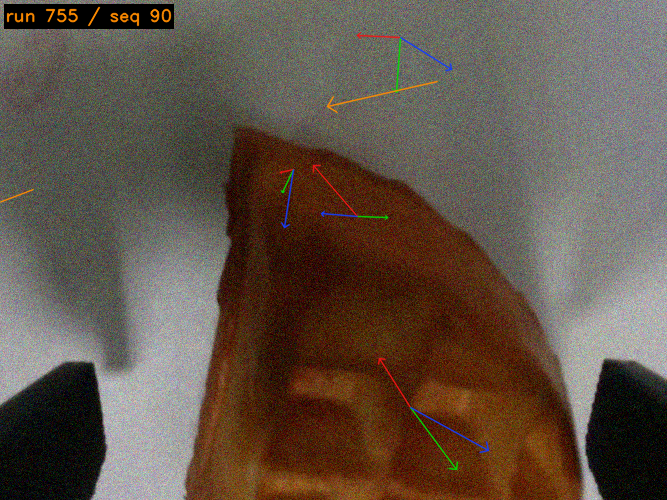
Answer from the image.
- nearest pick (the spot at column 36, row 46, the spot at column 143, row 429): spot at column 36, row 46
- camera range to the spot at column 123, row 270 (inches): 4.9
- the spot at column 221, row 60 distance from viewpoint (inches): 4.5
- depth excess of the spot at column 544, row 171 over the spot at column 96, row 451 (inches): 0.9
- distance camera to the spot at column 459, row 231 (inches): 5.1
